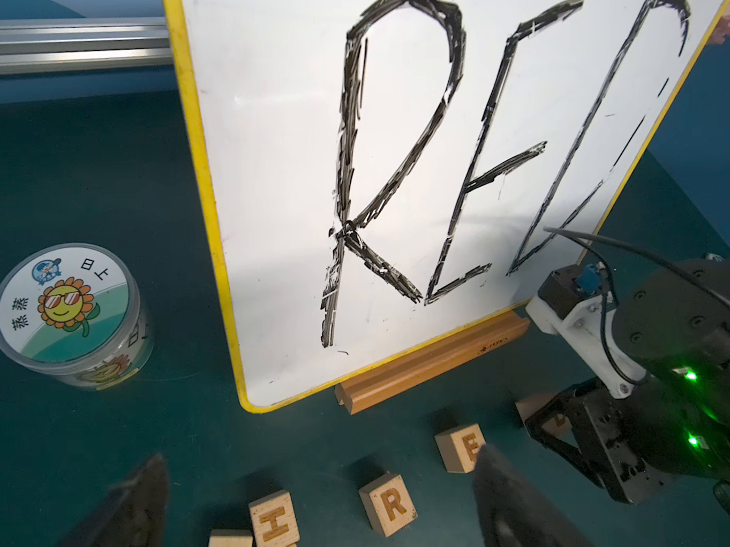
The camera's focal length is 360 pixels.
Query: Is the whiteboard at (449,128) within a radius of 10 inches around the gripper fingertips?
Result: yes
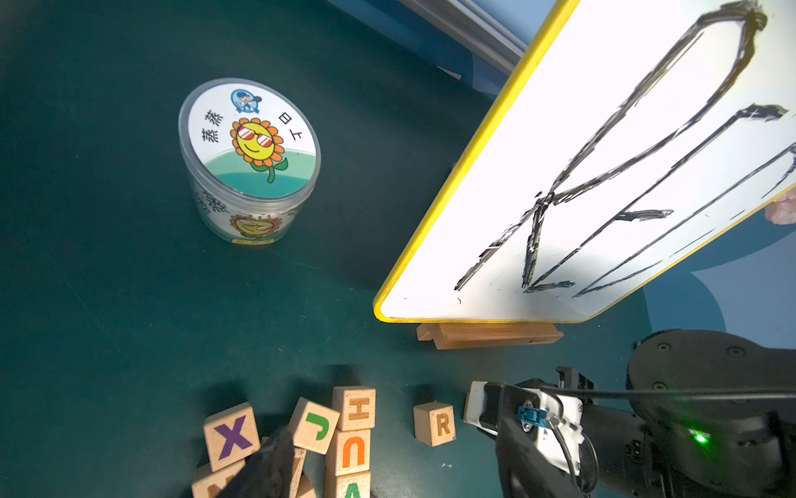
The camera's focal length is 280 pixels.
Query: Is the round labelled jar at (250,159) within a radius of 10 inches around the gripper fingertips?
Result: yes
